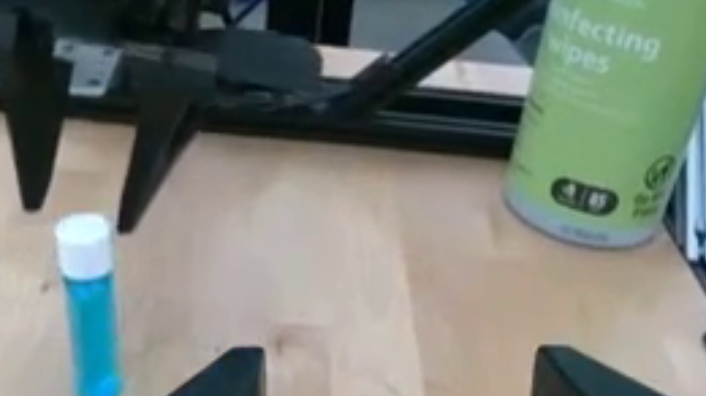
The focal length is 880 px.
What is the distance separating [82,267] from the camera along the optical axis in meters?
0.359

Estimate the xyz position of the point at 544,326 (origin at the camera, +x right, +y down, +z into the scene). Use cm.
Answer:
(10.8, 7.3, 50.1)

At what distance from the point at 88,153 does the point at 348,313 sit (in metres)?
0.231

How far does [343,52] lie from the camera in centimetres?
79.5

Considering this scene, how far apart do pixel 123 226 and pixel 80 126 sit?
0.264 metres

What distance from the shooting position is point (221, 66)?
0.349 m

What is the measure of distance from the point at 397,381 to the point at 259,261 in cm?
11.9

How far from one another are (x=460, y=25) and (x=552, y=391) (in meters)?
0.529

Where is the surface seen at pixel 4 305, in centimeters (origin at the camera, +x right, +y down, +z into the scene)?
(-18.3, 5.6, 45.2)

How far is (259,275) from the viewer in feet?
1.657

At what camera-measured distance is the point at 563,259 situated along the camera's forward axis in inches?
22.09

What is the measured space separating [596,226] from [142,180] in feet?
1.016

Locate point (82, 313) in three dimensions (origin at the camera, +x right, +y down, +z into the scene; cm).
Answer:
(-11.6, 4.9, 37.0)

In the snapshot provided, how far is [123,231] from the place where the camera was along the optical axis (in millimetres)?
388

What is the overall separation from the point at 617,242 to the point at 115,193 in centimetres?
32.4

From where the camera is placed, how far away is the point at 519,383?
0.457 metres

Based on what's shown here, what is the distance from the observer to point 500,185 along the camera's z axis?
0.630 metres

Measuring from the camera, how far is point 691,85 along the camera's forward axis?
52.2 cm

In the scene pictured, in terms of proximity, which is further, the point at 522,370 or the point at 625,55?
the point at 625,55
